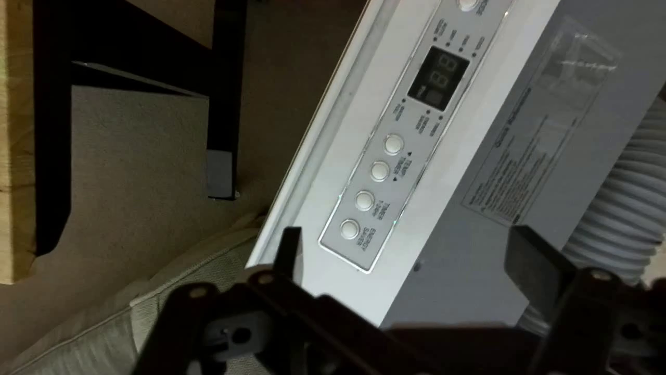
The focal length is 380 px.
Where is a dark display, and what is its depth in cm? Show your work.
Position in the image: (440, 74)
Opposite edges: (425, 103), (450, 53)
Size in pixels = sqrt((450 - 425)^2 + (103 - 53)^2) = 56 px
Actual size ≈ 3.9 cm
Depth = focal length * actual size / size in pixels = 380 * 3.9 / 56 = 26.5 cm
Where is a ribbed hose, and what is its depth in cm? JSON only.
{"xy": [616, 238], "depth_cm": 32.0}
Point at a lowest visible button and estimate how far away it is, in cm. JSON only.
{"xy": [350, 225], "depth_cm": 29.9}
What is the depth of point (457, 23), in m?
0.272
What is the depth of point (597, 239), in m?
0.324
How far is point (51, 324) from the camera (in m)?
1.323
